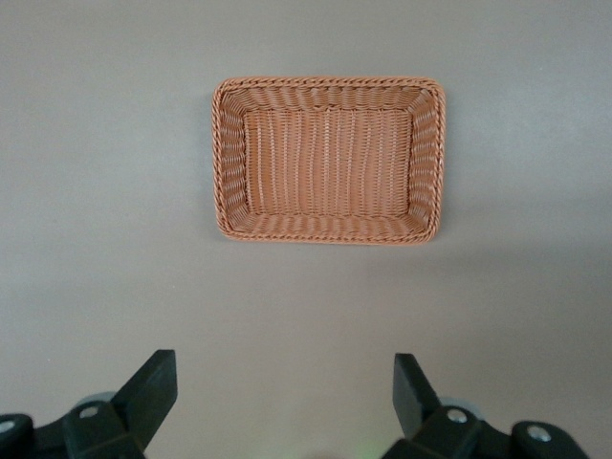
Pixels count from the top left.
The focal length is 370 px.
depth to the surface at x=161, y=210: 65.0 centimeters
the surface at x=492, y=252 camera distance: 62.1 centimeters
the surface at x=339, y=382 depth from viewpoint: 67.7 centimeters
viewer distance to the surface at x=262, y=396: 69.2 centimeters
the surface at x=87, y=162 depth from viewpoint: 64.5 centimeters
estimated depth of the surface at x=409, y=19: 57.4 centimeters
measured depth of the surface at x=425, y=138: 56.5 centimeters
